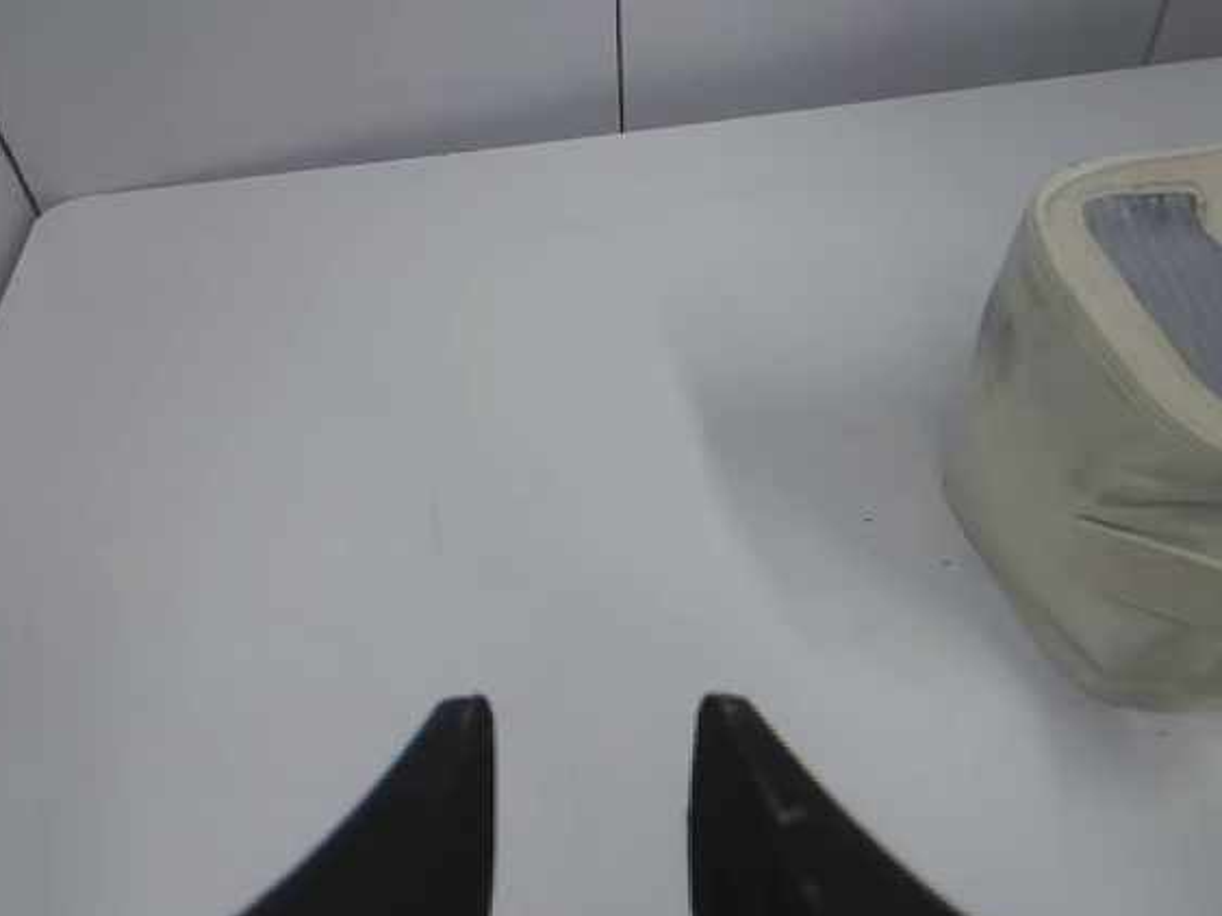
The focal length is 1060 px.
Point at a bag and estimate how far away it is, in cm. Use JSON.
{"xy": [1118, 435], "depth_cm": 32.7}
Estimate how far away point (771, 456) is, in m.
0.50
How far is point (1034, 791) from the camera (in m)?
0.38
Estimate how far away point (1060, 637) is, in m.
0.40
